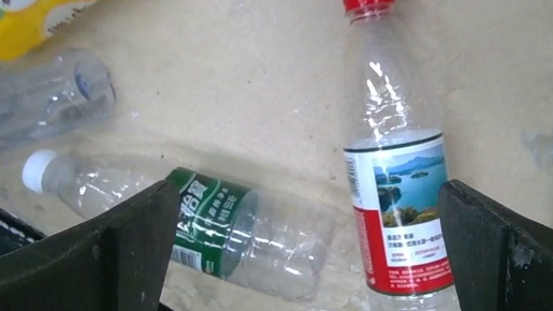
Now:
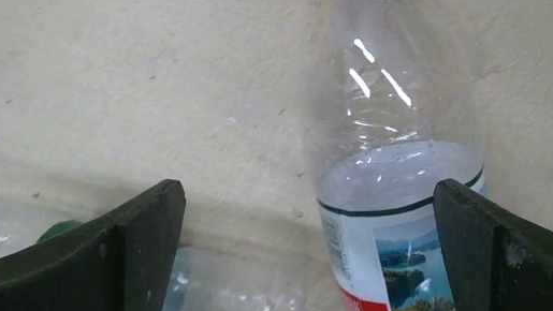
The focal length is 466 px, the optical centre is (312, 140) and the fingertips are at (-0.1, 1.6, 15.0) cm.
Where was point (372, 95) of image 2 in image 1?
[381, 98]
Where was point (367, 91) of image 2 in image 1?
[378, 96]
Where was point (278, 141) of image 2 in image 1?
[323, 126]
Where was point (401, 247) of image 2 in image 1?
[386, 171]
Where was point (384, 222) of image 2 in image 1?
[379, 155]
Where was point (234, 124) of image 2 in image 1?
[297, 114]
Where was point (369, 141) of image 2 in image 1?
[379, 127]
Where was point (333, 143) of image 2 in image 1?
[357, 128]
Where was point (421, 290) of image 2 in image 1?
[398, 201]
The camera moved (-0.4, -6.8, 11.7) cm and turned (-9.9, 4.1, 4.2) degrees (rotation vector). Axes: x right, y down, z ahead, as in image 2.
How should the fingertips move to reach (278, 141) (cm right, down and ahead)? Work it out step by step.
Same point in image 1: (323, 126)
Lens distortion: small
With the camera's turn undone = (323, 126) rotated by (9.9, -4.1, -4.2) degrees = (285, 45)
Parallax in y = 45 - 141 = -96 px
Pixels from centre = 45 - 140 = -95 px
Depth = (focal length · move down - pixels from centre · move ahead) / parallax = (466 · (-6.8) - (-95) · 11.7) / (-96) = (-3168.8 - (-1111.5)) / (-96) = -2057.3 / (-96) = 21.4 cm
Right of the camera = (x - centre x) · depth / focal length = (278 - 312) · 21.4 / 466 = -1.6 cm
Down from the camera = (y - centre y) · depth / focal length = (141 - 140) · 21.4 / 466 = 0.0 cm
Offset = (right, down, depth) - fingertips = (-1.6, 0.0, 21.4) - (-0.1, 1.6, 15.0) = (-1.5, -1.6, 6.4) cm
Between the fingers? no
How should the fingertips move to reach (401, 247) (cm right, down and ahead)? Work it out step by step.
Same point in image 1: (386, 171)
Lens distortion: small
With the camera's turn undone = (386, 171) rotated by (9.9, -4.1, -4.2) degrees = (351, 86)
Parallax in y = 86 - 247 = -161 px
Pixels from centre = 86 - 140 = -54 px
Depth = (focal length · move down - pixels from centre · move ahead) / parallax = (466 · (-6.8) - (-54) · 11.7) / (-161) = (-3168.8 - (-631.8)) / (-161) = -2537 / (-161) = 15.8 cm
Right of the camera = (x - centre x) · depth / focal length = (401 - 312) · 15.8 / 466 = 3.0 cm
Down from the camera = (y - centre y) · depth / focal length = (247 - 140) · 15.8 / 466 = 3.6 cm
Offset = (right, down, depth) - fingertips = (3.0, 3.6, 15.8) - (-0.1, 1.6, 15.0) = (3.1, 2.0, 0.8) cm
Between the fingers? no
